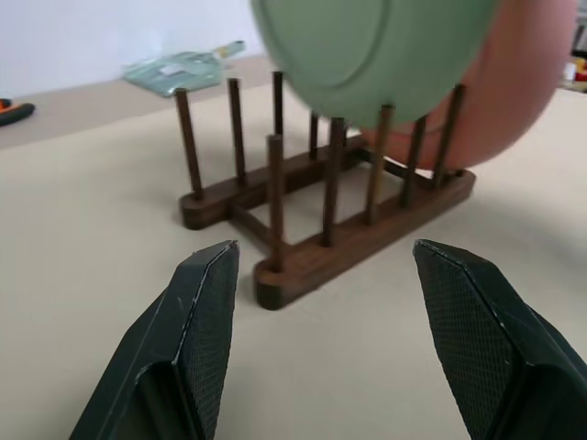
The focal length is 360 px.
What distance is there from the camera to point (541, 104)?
0.763 feet

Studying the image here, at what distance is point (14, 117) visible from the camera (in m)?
0.436

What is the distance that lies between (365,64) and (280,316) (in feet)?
0.489

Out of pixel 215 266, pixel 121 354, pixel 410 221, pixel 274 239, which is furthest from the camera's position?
pixel 410 221

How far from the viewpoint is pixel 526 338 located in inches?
2.39

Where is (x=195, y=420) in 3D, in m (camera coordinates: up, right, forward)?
(-0.036, -0.017, 0.064)

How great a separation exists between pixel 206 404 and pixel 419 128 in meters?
0.218

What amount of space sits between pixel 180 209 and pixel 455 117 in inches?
7.99

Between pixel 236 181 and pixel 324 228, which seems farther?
pixel 236 181

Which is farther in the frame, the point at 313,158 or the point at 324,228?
the point at 313,158

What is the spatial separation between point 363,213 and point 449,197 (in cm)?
8.1

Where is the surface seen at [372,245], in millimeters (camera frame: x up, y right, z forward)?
(-16, 53, 242)

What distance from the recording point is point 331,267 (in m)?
0.221

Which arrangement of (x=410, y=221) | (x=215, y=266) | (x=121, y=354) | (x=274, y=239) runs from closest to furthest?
(x=121, y=354)
(x=215, y=266)
(x=274, y=239)
(x=410, y=221)

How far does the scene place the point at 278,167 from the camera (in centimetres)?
17.2

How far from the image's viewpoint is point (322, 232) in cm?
22.5

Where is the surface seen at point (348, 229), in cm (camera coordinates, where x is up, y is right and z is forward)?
(-0.5, 3.7, 24.4)

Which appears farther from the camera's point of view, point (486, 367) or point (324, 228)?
point (324, 228)

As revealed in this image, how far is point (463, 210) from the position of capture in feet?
0.938

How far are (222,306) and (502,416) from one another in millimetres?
60

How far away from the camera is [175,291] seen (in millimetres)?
72

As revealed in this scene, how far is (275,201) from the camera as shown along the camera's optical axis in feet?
0.598

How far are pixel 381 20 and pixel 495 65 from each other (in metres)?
0.085
